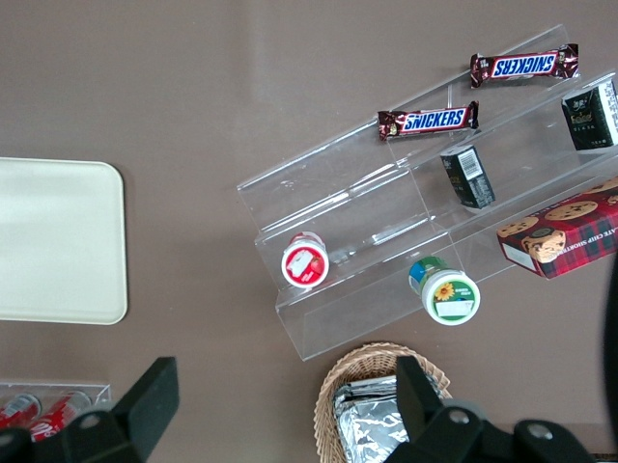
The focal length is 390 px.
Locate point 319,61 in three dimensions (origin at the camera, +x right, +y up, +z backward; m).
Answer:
(0.006, 0.232, -0.530)

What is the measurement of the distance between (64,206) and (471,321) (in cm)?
63.9

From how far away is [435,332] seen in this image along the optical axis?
59.3cm

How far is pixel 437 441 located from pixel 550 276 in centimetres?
33.5

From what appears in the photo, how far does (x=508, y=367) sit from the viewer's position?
60.2 cm

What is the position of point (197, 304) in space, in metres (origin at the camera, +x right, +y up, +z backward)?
(-0.183, -0.118, -0.596)

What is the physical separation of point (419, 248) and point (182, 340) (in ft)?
1.284

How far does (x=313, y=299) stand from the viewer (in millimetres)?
575

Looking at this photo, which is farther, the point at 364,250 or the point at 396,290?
the point at 364,250

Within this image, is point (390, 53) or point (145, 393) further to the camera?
point (390, 53)

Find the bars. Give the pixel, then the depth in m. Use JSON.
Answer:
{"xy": [428, 121], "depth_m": 0.491}

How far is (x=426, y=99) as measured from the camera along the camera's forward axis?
1.750ft

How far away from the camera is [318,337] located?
49.0 centimetres

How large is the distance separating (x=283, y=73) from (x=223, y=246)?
0.264m

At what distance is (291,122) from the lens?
545 mm

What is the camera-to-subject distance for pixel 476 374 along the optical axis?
1.989 ft

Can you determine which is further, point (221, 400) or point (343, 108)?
point (221, 400)

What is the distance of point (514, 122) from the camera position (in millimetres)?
535
